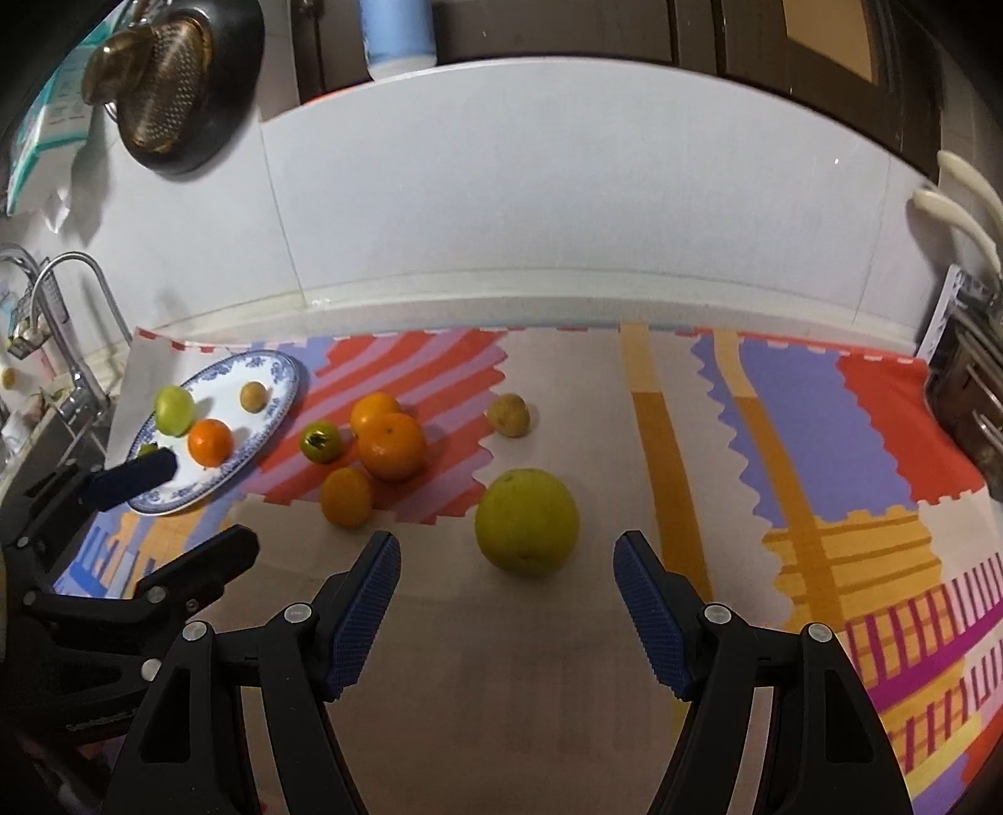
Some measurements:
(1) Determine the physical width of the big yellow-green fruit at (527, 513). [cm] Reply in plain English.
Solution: Close to 4.7 cm.
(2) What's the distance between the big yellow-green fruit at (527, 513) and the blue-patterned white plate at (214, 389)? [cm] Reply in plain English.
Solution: Close to 38.1 cm.
